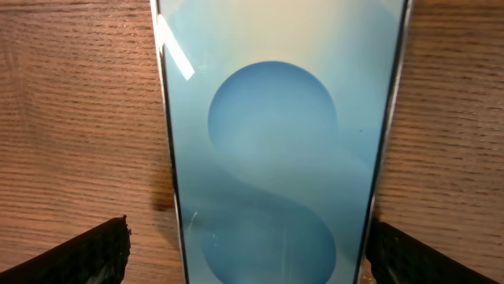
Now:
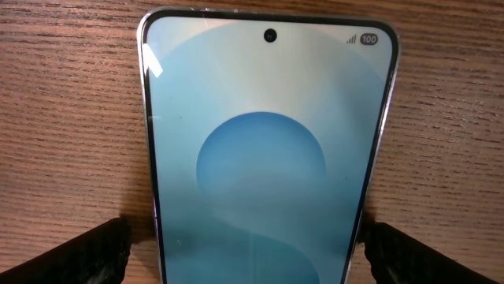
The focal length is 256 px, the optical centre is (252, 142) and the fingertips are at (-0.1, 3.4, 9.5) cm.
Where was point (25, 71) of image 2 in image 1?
[61, 38]
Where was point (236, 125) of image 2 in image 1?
[246, 76]
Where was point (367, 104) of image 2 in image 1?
[380, 47]
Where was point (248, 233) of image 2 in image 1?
[259, 192]
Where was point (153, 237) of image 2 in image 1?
[173, 203]
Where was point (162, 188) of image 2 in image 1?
[178, 146]
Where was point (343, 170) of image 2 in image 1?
[357, 122]
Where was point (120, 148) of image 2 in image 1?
[141, 108]
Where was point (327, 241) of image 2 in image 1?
[342, 202]
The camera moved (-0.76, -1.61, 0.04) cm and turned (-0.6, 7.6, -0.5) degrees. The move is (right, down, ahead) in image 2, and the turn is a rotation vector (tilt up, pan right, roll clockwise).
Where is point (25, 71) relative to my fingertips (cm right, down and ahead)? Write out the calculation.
In image 1: (61, 38)
Lens distortion: small
With the camera's turn undone = (61, 38) rotated by (0.6, -7.6, 0.5) degrees = (2, 20)
Shift in y = 20 − 71 = -51 px
Pixels from centre = 20 − 142 = -122 px
Depth = (focal length × move down − pixels from centre × move ahead) ÷ shift = (256 × (-1.61) − (-122) × 0.04) ÷ (-51) = (-412.16 − (-4.88)) ÷ (-51) = -407.28 ÷ (-51) = 8.0 cm
Right of the camera ≈ -7.2 cm
Down from the camera ≈ -2.3 cm
From the fingertips = (right, down, depth) − fingertips = (-7.2, -2.3, 8.0) − (-0.1, 3.4, 9.5) = (-7.1, -5.7, -1.5) cm
Between the fingers? no
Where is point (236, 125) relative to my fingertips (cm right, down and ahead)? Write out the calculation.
In image 1: (246, 76)
Lens distortion: small
With the camera's turn undone = (246, 76) rotated by (0.6, -7.6, 0.5) degrees = (212, 72)
Shift in y = 72 − 125 = -53 px
Pixels from centre = 72 − 142 = -70 px
Depth = (focal length × move down − pixels from centre × move ahead) ÷ shift = (256 × (-1.61) − (-70) × 0.04) ÷ (-53) = (-412.16 − (-2.8)) ÷ (-53) = -409.36 ÷ (-53) = 7.7 cm
Right of the camera = (x − centre x) × depth ÷ focal length = (236 − 252) × 7.7 ÷ 256 = -0.5 cm
Down from the camera = (y − centre y) × depth ÷ focal length = (125 − 142) × 7.7 ÷ 256 = -0.5 cm
From the fingertips = (right, down, depth) − fingertips = (-0.5, -0.5, 7.7) − (-0.1, 3.4, 9.5) = (-0.4, -3.9, -1.8) cm
Between the fingers? no
